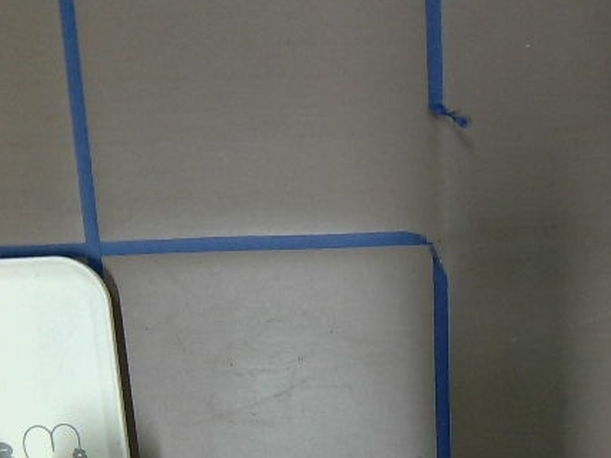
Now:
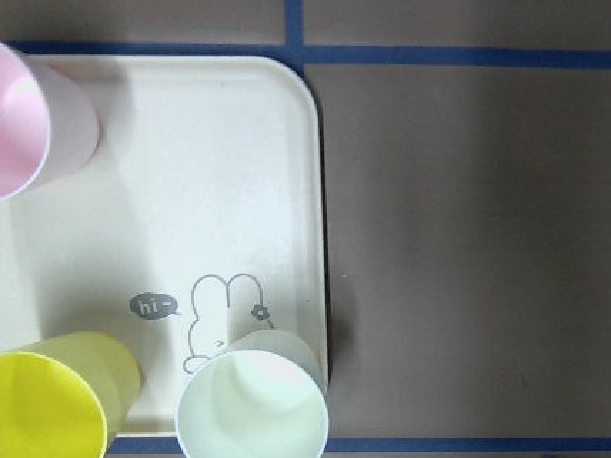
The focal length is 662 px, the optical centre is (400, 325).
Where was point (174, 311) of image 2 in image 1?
[10, 456]
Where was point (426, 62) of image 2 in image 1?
[198, 251]
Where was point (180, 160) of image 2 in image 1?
[7, 336]
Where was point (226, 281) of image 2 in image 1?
[50, 430]
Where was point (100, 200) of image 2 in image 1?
out of view
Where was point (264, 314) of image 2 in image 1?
[83, 456]
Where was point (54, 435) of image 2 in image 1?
out of view
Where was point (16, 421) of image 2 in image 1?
out of view
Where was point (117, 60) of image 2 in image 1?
out of view
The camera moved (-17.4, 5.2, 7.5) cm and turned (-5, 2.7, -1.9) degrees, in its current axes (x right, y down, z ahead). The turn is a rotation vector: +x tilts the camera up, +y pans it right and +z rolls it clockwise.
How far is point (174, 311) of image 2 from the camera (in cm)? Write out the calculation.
In image 1: (10, 456)
Lens distortion: small
With the camera's turn undone = (10, 456) rotated by (5, -2.7, 1.9) degrees = (-31, 386)
Shift in x = -31 − 174 = -205 px
Pixels from centre = -31 − 400 = -431 px
Depth = (focal length × move right − pixels from centre × move ahead) / shift = (662 × (-17.4) − (-431) × 7.5) / (-205) = (-11518.8 − (-3232.5)) / (-205) = -8286.3 / (-205) = 40.4 cm
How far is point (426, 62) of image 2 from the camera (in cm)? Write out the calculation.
In image 1: (198, 251)
Lens distortion: small
With the camera's turn undone = (198, 251) rotated by (5, -2.7, 1.9) degrees = (164, 183)
Shift in x = 164 − 426 = -262 px
Pixels from centre = 164 − 400 = -236 px
Depth = (focal length × move right − pixels from centre × move ahead) / shift = (662 × (-17.4) − (-236) × 7.5) / (-262) = (-11518.8 − (-1770)) / (-262) = -9748.8 / (-262) = 37.2 cm
